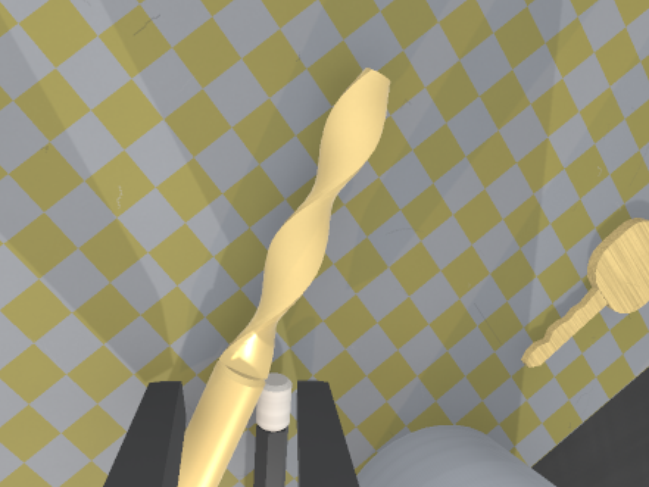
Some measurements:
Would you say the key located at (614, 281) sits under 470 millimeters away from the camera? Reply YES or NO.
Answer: YES
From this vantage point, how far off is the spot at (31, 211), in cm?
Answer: 13.7 centimeters
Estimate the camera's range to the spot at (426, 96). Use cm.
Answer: 16.1 centimeters
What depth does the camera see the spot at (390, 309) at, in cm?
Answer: 17.6 centimeters
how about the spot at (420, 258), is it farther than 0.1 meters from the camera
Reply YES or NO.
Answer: YES
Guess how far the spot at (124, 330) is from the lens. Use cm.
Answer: 15.2 centimeters
